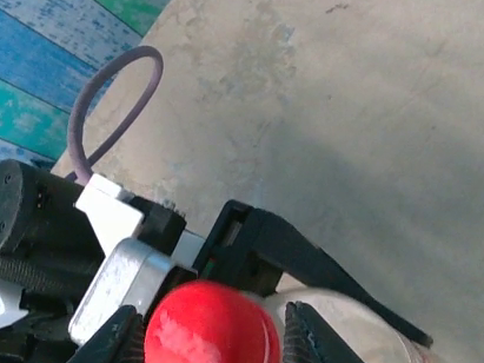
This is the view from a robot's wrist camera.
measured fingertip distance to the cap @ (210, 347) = 1.5 cm
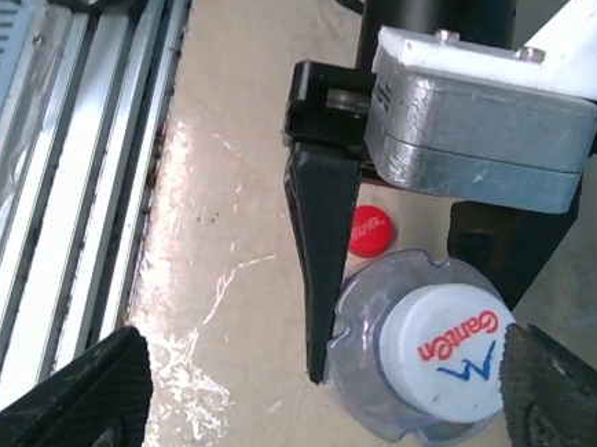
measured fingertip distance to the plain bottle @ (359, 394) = 5.7 cm
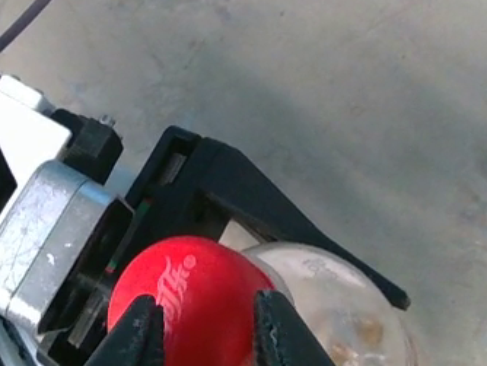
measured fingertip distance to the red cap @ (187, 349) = 0.7 cm
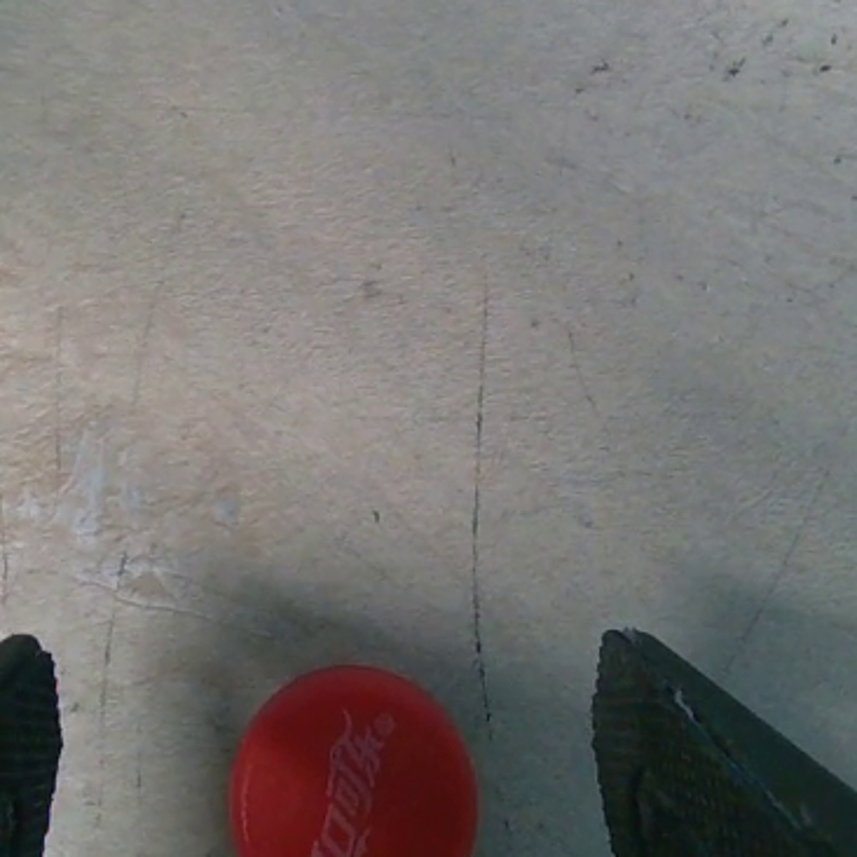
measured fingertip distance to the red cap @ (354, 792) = 2.1 cm
